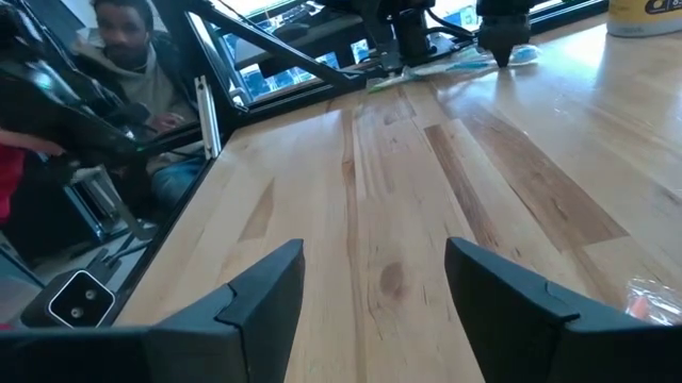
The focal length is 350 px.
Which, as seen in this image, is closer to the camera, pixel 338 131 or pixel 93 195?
pixel 338 131

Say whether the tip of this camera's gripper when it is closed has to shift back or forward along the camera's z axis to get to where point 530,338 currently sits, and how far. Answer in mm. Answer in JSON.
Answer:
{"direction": "back", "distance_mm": 44}

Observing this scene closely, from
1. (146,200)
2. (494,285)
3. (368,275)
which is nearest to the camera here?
(494,285)

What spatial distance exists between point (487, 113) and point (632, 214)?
0.203 meters

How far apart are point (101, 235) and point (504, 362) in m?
2.906

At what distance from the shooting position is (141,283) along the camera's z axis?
336 millimetres

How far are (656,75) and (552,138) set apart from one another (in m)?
0.149

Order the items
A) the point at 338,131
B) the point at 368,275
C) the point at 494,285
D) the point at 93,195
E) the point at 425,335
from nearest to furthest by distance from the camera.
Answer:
the point at 494,285
the point at 425,335
the point at 368,275
the point at 338,131
the point at 93,195

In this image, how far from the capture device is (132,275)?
1.137 ft

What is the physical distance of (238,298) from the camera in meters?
0.066

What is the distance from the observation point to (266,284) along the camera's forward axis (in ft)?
0.236

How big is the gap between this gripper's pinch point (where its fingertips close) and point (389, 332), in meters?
0.124

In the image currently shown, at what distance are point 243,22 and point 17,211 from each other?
8.592ft

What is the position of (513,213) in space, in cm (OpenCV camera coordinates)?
(12.5, 1.7, 26.0)

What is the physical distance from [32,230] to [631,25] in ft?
10.275

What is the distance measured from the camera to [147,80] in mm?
1073

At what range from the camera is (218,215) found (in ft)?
1.306

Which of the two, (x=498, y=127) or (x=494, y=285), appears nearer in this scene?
(x=494, y=285)

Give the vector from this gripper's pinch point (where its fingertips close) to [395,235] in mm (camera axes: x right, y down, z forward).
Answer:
(28, 17, 171)

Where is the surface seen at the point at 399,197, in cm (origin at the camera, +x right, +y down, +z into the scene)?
(4.7, 0.5, 32.1)

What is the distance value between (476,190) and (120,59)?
116.2cm

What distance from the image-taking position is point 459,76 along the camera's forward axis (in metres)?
0.514

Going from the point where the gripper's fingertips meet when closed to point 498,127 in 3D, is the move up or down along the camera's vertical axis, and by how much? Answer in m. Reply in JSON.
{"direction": "up", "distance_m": 0.087}

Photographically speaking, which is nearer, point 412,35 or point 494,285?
point 494,285

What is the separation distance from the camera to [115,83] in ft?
3.427

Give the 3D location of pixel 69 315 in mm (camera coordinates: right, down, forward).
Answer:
(-218, 97, 267)

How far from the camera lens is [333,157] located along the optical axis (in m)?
0.427
